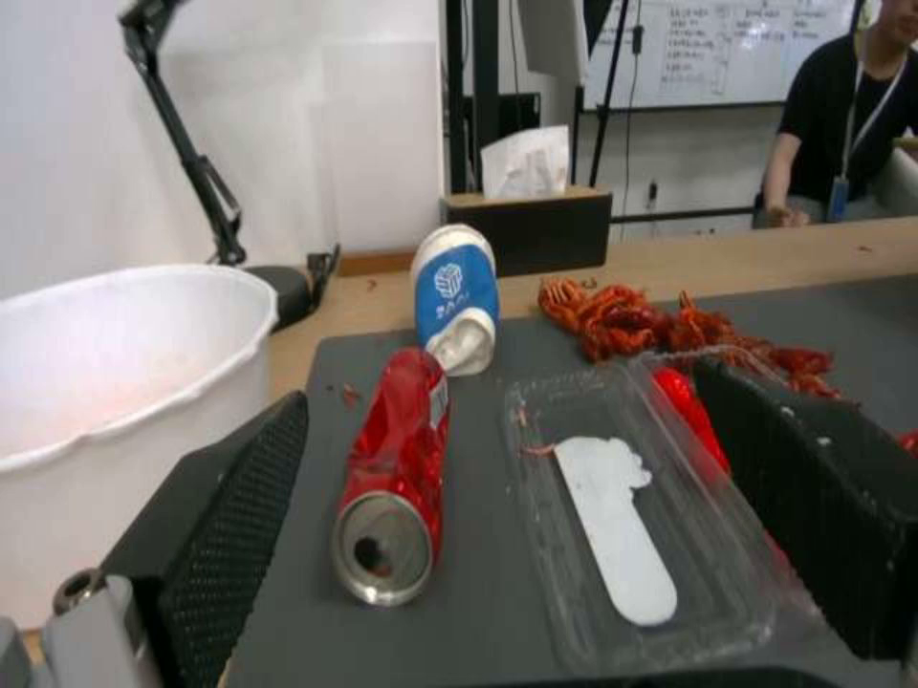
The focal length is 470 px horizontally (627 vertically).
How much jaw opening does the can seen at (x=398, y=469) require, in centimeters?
Approx. 5.5 centimeters.
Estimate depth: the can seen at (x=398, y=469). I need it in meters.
Approx. 0.248 meters.
